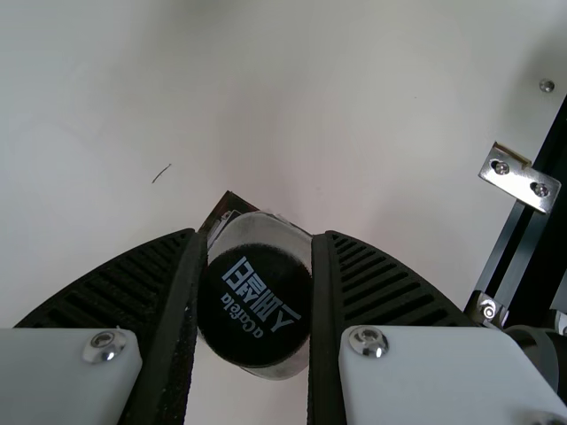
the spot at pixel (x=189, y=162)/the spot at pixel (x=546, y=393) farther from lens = The spot at pixel (x=189, y=162).
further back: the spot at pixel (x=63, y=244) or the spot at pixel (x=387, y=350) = The spot at pixel (x=63, y=244).
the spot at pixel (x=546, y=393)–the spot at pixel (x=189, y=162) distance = 281 mm.
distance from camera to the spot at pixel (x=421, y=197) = 303 mm.
